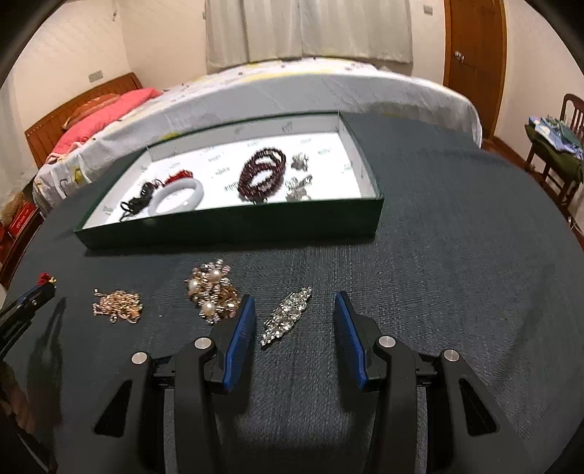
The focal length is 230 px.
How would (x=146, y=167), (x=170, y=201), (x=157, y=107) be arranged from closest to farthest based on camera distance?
(x=170, y=201) → (x=146, y=167) → (x=157, y=107)

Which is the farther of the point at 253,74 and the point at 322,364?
the point at 253,74

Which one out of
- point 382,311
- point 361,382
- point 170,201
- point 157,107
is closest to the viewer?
point 361,382

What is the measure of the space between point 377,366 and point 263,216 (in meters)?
0.115

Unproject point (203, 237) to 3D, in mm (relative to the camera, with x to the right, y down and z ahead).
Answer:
(-73, -6, 167)

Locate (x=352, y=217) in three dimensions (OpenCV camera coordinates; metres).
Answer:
(0.039, -0.019, 0.150)

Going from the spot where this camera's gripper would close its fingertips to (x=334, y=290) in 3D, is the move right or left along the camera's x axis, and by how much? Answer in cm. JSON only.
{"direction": "right", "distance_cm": 2.3}

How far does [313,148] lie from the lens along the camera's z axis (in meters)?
0.263

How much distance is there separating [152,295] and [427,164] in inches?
12.58

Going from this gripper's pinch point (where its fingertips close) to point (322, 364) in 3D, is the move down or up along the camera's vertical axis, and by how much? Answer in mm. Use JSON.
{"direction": "down", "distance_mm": 28}

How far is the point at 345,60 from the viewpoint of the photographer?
3.992 feet

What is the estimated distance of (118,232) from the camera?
0.537ft

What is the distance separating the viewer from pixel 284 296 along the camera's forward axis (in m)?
0.139

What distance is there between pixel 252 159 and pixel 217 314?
176 mm

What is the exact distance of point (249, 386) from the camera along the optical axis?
10.3cm

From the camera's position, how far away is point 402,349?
70 mm

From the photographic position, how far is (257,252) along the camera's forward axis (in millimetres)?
164

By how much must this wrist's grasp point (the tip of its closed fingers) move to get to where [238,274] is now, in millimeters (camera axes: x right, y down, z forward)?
(-41, -16, 24)

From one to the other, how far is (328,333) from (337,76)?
50.5 cm

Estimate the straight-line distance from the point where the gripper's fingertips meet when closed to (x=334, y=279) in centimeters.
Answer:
3.1

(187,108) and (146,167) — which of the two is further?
(187,108)

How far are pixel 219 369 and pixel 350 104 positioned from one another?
1.722ft

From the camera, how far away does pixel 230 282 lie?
0.488ft

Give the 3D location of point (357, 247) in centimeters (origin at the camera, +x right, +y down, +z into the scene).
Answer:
(4.5, 0.2, 15.8)

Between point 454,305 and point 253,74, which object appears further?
point 253,74

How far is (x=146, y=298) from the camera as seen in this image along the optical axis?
0.145m

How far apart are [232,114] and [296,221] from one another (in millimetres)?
446
